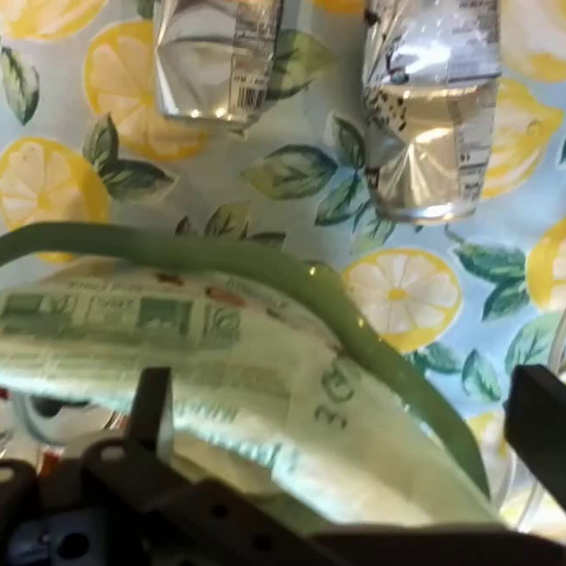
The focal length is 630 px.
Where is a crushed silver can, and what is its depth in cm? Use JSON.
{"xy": [433, 37], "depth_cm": 29.4}
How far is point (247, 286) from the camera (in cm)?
26.8
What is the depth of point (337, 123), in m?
0.355
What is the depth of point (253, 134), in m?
0.363
